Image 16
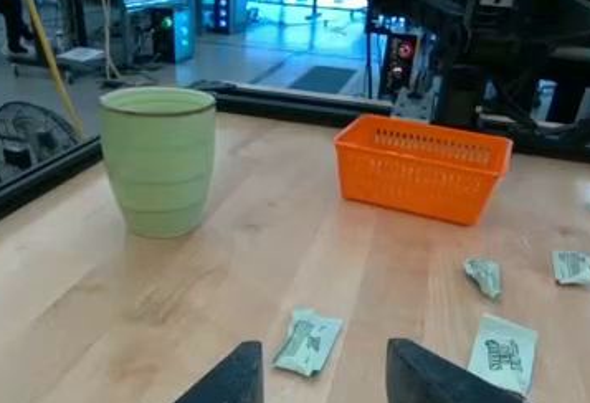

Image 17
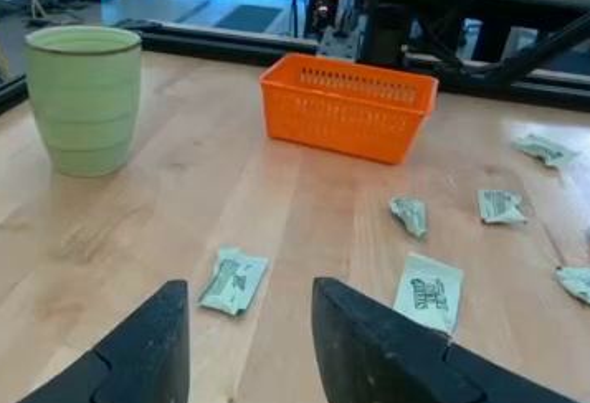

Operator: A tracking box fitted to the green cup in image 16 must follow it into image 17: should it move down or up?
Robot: up
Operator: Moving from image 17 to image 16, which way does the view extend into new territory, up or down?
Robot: up
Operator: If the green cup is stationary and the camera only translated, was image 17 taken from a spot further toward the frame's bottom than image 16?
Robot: yes
